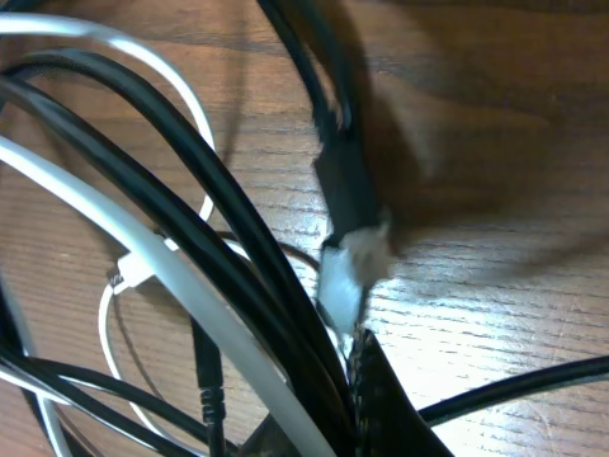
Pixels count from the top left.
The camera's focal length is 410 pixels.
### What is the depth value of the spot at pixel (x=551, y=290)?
0.102 metres.

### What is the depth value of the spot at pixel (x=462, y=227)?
0.105 metres.

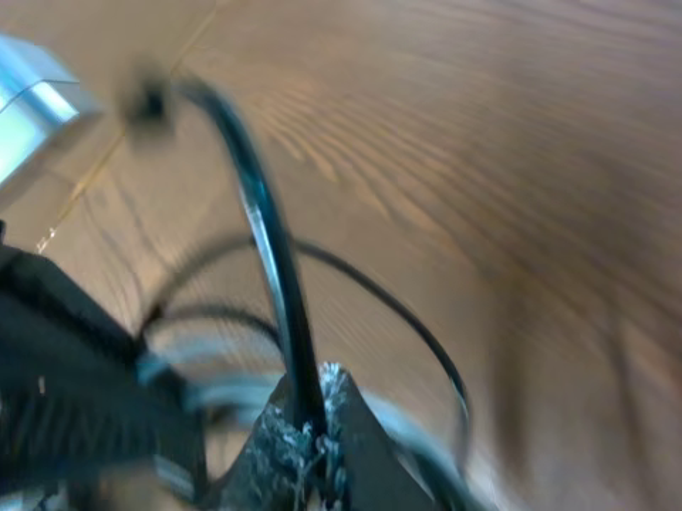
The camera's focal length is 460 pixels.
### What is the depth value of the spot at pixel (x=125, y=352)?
0.143 metres.

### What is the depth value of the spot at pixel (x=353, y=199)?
0.404 metres.

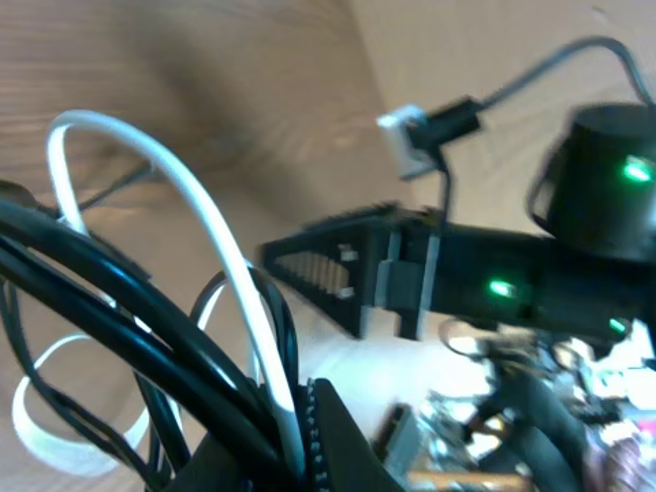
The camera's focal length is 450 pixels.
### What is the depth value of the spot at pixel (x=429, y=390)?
0.797 metres.

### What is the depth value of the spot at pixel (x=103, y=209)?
0.331 metres.

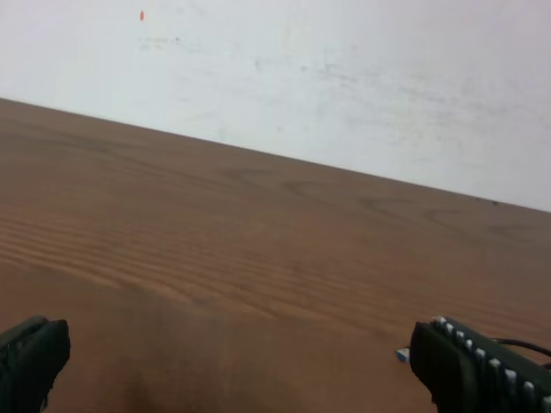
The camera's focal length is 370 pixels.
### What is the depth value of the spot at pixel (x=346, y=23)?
0.523 metres.

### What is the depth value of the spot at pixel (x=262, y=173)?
0.547 metres.

